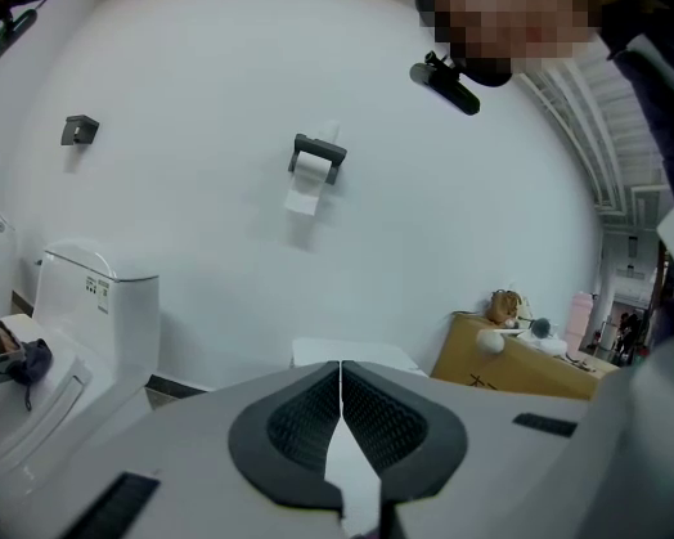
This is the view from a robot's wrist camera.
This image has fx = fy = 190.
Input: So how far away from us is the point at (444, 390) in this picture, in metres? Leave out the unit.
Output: 0.070
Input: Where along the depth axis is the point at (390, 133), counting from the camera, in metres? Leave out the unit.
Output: 0.680
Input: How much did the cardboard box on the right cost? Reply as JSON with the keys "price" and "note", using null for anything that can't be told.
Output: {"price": null, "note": "The photo doesn't show what the box cost."}
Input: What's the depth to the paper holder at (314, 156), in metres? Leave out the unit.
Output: 0.547
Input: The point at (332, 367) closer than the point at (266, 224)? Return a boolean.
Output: True
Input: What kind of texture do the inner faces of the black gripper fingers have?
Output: A bumpy, grid-like texture
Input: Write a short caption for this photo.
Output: Gripper facing a white wall with a toilet roll
